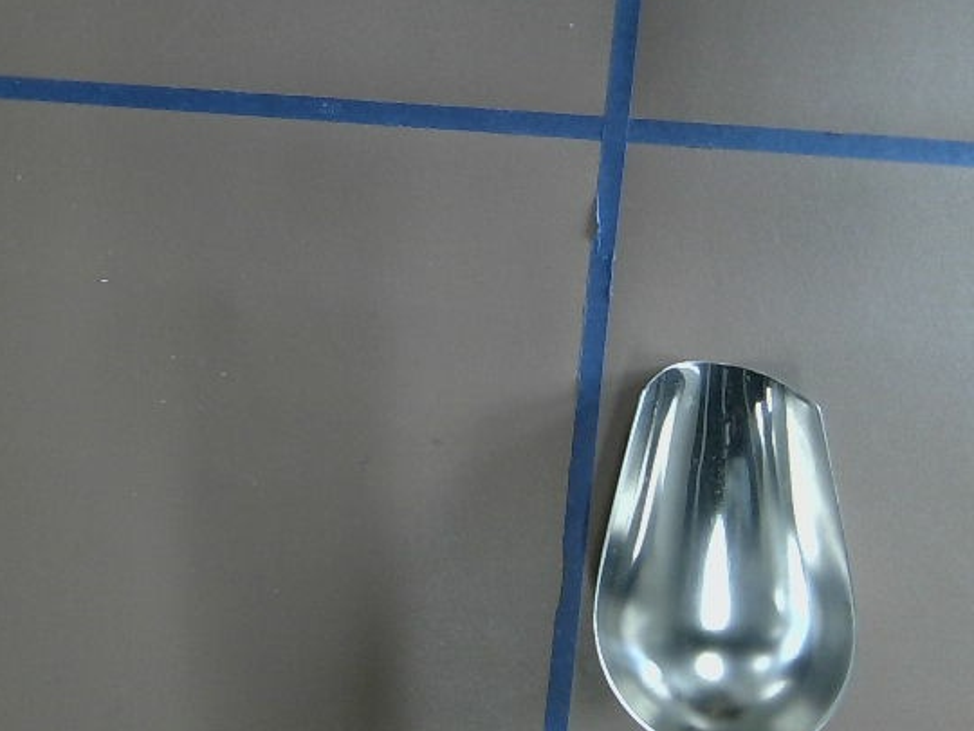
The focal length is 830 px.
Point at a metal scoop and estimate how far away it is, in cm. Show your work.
Location: (724, 603)
Endpoints: (601, 567), (846, 567)
Span in the image = 846 - 601 = 245 px
Actual span ≈ 9.6 cm
Distance = focal length * actual span / span in the image = 830 * 9.6 / 245 = 32.5 cm
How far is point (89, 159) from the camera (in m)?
0.364
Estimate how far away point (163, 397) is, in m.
0.366
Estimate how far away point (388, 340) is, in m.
0.358
